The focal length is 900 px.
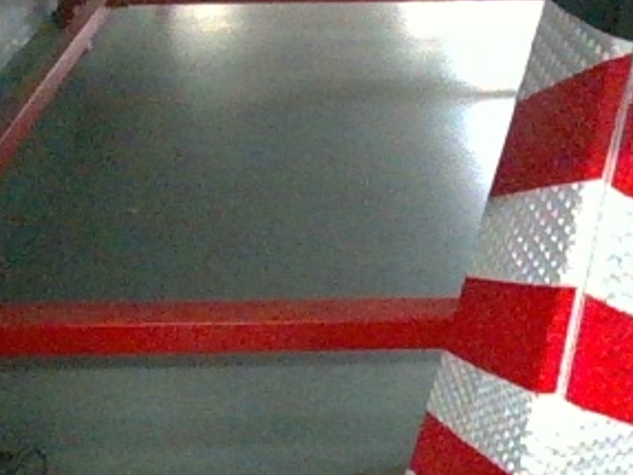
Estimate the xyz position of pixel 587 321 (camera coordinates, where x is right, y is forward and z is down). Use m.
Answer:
(0.150, 0.490, 0.047)

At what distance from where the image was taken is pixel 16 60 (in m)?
1.805

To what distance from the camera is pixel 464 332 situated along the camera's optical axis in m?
0.622

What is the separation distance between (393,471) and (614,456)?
34.9cm

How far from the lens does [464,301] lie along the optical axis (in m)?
0.625

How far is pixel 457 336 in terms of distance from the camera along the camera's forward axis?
0.631 metres

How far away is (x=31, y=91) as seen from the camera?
145.4 centimetres

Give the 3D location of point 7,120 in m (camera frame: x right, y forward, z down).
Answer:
(-0.460, 1.345, -0.174)

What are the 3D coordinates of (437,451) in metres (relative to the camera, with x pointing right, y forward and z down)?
(0.091, 0.664, 0.162)

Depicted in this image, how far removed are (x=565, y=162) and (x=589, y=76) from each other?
49 millimetres

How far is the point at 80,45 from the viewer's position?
5.732ft

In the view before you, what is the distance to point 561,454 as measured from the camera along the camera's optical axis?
1.706 ft

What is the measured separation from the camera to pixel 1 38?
171.8 centimetres

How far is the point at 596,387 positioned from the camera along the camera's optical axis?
0.507 metres
